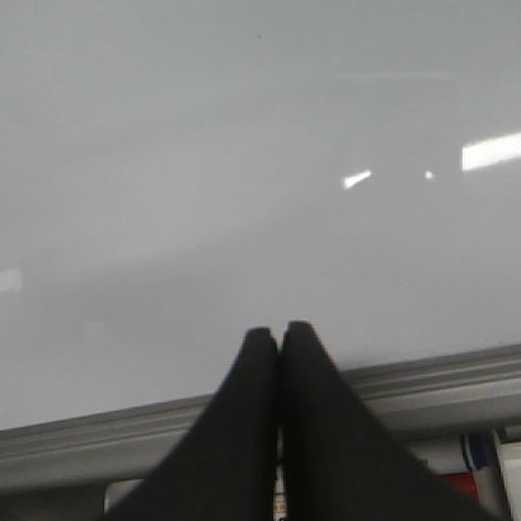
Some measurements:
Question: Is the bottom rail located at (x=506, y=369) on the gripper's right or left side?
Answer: Right.

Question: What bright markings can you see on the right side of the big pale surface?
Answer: White light reflections

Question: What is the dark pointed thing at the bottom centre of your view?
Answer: Your gripper's fingers

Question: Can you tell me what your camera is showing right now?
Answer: A glossy, pale grey-white surface fills most of the view, with a grey rail along its lower edge, a few partly hidden items below it, and dark gripper fingers in front.

